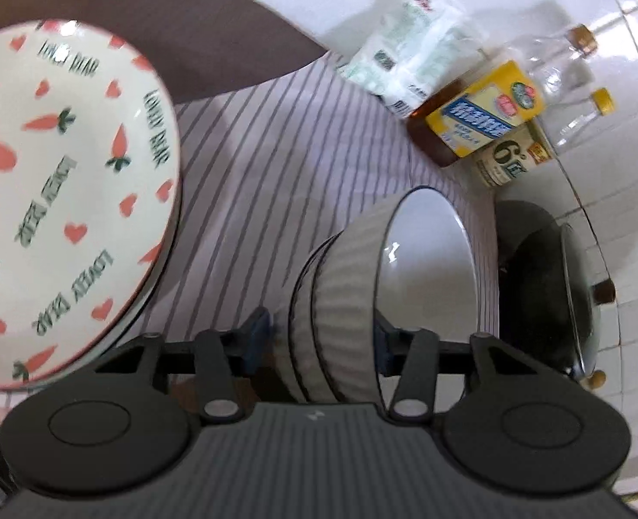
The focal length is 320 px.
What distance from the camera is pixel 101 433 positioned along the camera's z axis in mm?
47

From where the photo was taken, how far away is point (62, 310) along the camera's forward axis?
10.3cm

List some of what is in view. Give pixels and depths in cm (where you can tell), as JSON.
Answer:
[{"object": "nested bowls", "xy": [345, 301]}, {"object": "striped counter", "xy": [267, 167], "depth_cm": 22.5}, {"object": "dark pan", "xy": [540, 284], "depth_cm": 36.7}, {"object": "carrot-printed plate", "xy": [64, 180], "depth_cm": 12.1}]

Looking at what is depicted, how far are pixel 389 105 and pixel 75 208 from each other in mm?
333

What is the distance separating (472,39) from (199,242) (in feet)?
1.170

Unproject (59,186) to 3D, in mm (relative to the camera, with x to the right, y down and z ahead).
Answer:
(-128, -34, 119)

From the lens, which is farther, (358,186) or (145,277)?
(358,186)

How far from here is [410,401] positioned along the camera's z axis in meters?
0.064

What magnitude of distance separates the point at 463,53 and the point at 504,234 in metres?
0.392

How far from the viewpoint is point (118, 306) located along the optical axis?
0.360 ft

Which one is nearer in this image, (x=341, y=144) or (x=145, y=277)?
(x=145, y=277)

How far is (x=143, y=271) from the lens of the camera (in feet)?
0.388

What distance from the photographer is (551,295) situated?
348 mm

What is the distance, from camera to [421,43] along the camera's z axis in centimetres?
27.6

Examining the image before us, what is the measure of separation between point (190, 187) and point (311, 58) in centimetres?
21.8

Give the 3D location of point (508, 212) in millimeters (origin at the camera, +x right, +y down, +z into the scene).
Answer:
(350, -82, 523)

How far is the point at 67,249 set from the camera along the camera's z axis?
116 millimetres

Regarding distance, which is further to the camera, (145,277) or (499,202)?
(499,202)
